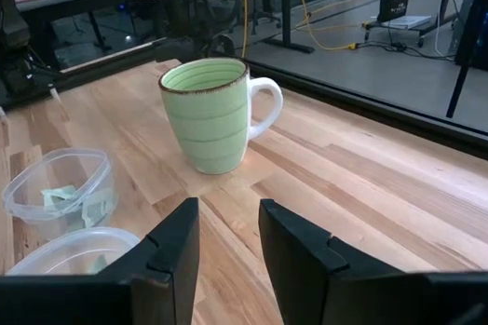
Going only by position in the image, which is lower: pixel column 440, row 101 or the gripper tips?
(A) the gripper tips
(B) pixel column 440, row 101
A
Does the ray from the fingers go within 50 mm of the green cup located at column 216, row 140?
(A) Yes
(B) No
A
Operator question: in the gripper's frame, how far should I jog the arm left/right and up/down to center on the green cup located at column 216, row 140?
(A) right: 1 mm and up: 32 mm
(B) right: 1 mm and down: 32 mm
B
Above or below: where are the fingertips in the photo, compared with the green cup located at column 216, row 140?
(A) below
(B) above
A
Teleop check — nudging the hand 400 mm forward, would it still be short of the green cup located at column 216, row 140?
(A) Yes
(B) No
B
